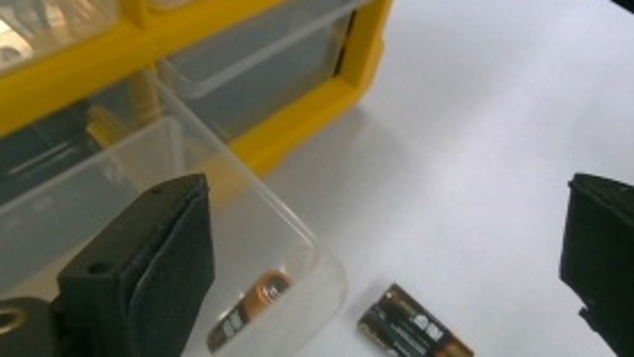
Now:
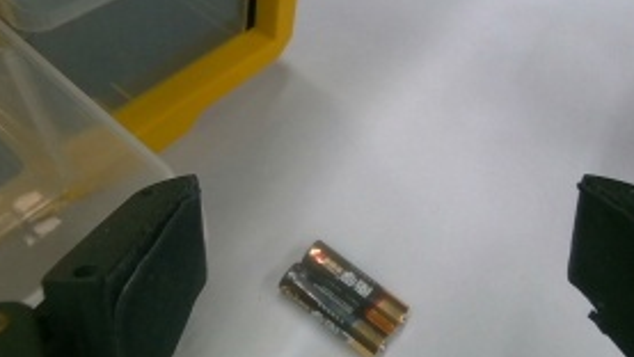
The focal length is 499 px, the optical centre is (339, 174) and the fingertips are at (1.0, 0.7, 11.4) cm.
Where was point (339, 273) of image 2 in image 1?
[413, 316]
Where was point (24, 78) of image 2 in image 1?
[179, 139]
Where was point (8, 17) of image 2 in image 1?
[172, 85]
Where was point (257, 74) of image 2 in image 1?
[337, 117]
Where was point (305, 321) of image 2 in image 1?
out of view
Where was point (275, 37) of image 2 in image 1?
[358, 86]
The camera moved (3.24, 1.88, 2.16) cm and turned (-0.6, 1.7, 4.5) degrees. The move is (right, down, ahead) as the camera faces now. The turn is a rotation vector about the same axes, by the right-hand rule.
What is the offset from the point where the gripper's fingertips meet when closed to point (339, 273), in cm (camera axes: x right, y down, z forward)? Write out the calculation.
Same point in image 1: (413, 316)
Lens distortion: small
Corrected for the turn = (413, 316) rotated by (0.6, -1.7, -4.5) degrees = (408, 304)
Disparity in x = 408 - 339 = 69 px
Pixels from centre = 408 - 339 = 69 px
Depth = (focal length * move right - pixels from centre * move ahead) / disparity = (499 * 3.24 - 69 * 2.16) / 69 = (1616.76 - 149.04) / 69 = 1467.72 / 69 = 21.3 cm
Right of the camera = (x - centre x) * depth / focal length = (339 - 339) * 21.3 / 499 = 0.0 cm
Down from the camera = (y - centre y) * depth / focal length = (273 - 174) * 21.3 / 499 = 4.2 cm
From the fingertips = (right, down, depth) - fingertips = (0.0, 4.2, 21.3) - (1.0, 0.7, 11.4) = (-1.0, 3.5, 9.9) cm
Between the fingers? no
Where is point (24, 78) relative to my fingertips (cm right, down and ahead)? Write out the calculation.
Same point in image 1: (179, 139)
Lens distortion: small
Corrected for the turn = (179, 139) rotated by (0.6, -1.7, -4.5) degrees = (160, 147)
Disparity in x = 160 - 24 = 136 px
Pixels from centre = 160 - 339 = -179 px
Depth = (focal length * move right - pixels from centre * move ahead) / disparity = (499 * 3.24 - (-179) * 2.16) / 136 = (1616.76 - (-386.64)) / 136 = 2003.4 / 136 = 14.7 cm
Right of the camera = (x - centre x) * depth / focal length = (24 - 339) * 14.7 / 499 = -9.3 cm
Down from the camera = (y - centre y) * depth / focal length = (78 - 174) * 14.7 / 499 = -2.8 cm
From the fingertips = (right, down, depth) - fingertips = (-9.3, -2.8, 14.7) - (1.0, 0.7, 11.4) = (-10.3, -3.5, 3.3) cm
Between the fingers? no
